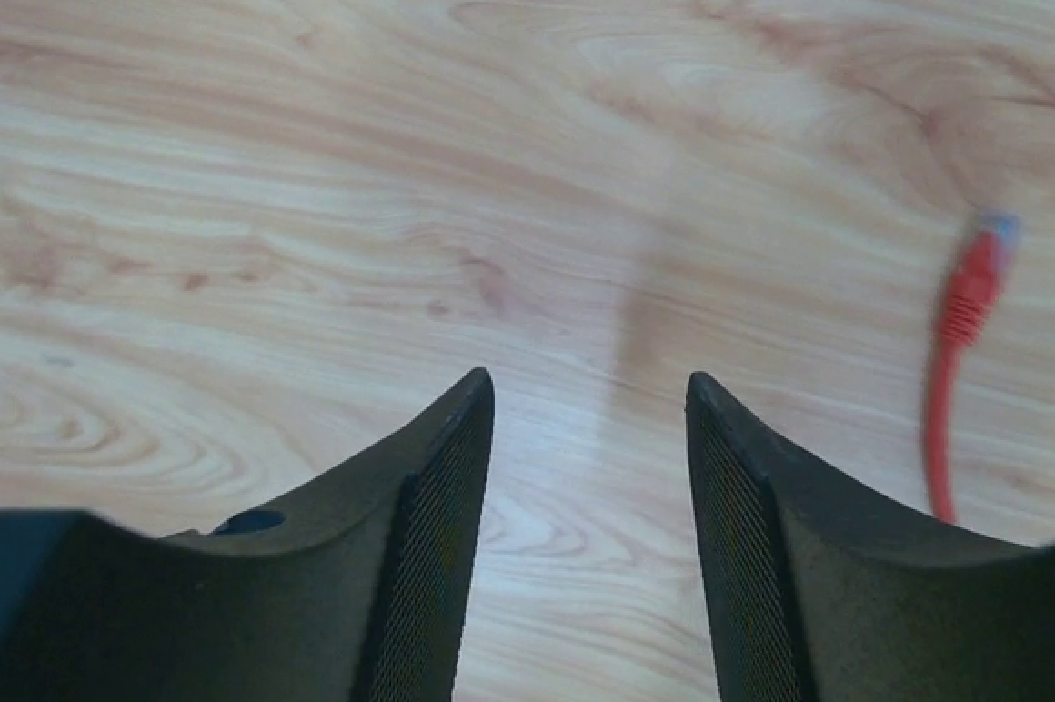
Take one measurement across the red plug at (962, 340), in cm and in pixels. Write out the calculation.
Actual span ≈ 9.3 cm
Edge pixels: (929, 489), (992, 212)
Span in the image = √((992 − 929)² + (489 − 212)²) = 284 px
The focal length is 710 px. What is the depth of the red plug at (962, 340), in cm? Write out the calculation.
Depth = focal length × actual span ÷ span in the image = 710 × 9.3 ÷ 284 = 23.3 cm
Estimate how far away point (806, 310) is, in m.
0.238
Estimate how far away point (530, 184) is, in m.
0.250
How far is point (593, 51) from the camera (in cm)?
24.6
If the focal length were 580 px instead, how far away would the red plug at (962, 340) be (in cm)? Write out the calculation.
Depth = focal length × actual span ÷ span in the image = 580 × 9.3 ÷ 284 = 19.0 cm
